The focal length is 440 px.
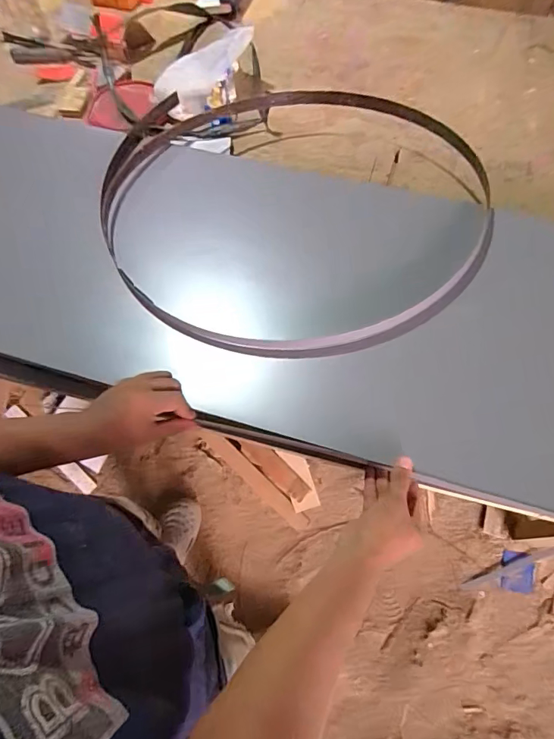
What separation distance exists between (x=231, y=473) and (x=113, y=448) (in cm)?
96.0

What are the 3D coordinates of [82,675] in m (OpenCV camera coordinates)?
(-0.118, 0.187, 0.271)

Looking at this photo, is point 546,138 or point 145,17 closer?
point 546,138

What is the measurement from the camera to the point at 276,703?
0.35m

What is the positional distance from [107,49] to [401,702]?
185.7 centimetres

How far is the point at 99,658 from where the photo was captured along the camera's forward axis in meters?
0.29

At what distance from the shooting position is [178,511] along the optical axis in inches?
56.20

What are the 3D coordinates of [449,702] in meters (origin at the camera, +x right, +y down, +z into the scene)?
(0.485, 0.940, 1.174)

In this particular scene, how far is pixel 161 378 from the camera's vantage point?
57.1 cm

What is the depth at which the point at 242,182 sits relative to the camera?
0.82 m

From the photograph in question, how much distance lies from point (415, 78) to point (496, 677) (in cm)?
158.3

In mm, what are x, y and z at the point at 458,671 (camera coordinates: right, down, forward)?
(521, 867, 1198)

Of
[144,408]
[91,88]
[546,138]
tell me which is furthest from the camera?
[91,88]

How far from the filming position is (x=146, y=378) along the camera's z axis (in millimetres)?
565

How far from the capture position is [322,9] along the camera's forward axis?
117.7cm

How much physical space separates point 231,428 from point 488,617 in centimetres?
115.0

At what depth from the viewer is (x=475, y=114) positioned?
96.3 cm

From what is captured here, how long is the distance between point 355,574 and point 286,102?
0.89 meters

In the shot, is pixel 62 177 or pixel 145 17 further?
pixel 145 17

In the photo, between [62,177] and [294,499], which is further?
[294,499]

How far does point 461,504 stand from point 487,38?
1.27m

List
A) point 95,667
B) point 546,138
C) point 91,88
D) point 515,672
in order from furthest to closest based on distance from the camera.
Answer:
point 515,672
point 91,88
point 546,138
point 95,667

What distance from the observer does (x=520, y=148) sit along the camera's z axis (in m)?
0.91
